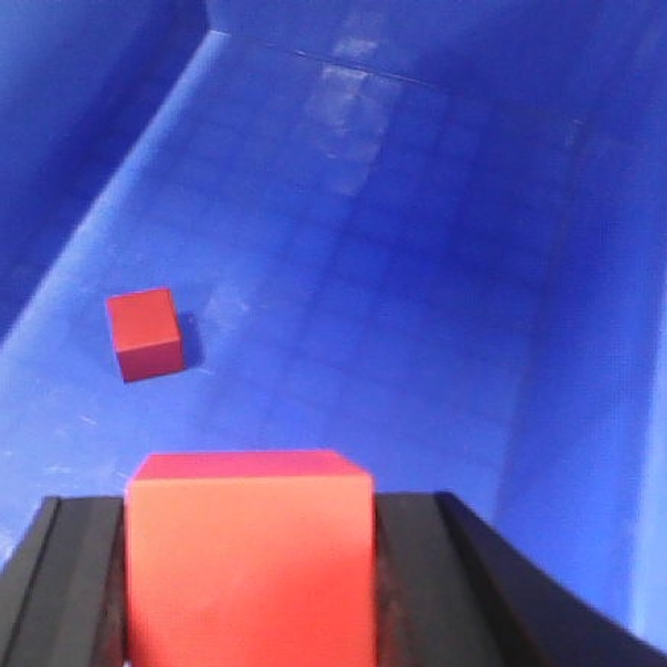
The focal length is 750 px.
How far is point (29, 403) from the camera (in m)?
0.413
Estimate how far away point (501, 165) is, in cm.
51.4
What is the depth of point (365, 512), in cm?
10.4
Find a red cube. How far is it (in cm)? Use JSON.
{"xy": [147, 339], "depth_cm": 39.8}
